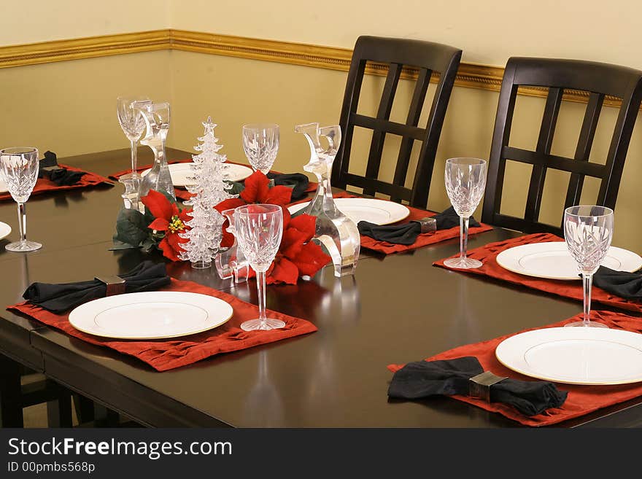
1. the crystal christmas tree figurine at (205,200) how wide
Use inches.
approx. 4 in
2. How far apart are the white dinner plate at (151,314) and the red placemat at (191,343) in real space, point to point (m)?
approx. 0.16 m
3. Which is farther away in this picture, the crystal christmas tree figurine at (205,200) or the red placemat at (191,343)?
the crystal christmas tree figurine
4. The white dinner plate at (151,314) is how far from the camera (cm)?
approx. 243 cm
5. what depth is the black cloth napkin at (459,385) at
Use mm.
approx. 2121 mm
